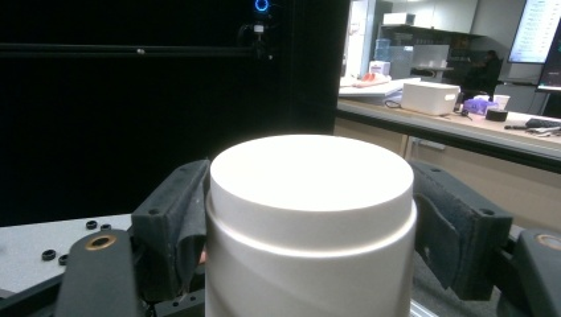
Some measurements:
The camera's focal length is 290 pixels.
Would you say the topmost cup at (311, 218) is behind pixel (135, 87), depth-wise, from the camera's view?
No.
How far into the scene is pixel (541, 242), counting from the camera? (Unit: cm)
6
Depth check: is pixel (410, 112) in front of pixel (135, 238) from the camera's point of view?
No.
Compute the depth of pixel (527, 49) in camera coordinates. (Unit: cm)
333
How far from the camera would you say pixel (504, 40) is? (Unit: cm)
401
Is pixel (347, 101) more distant from the camera than 72 centimeters?
Yes.
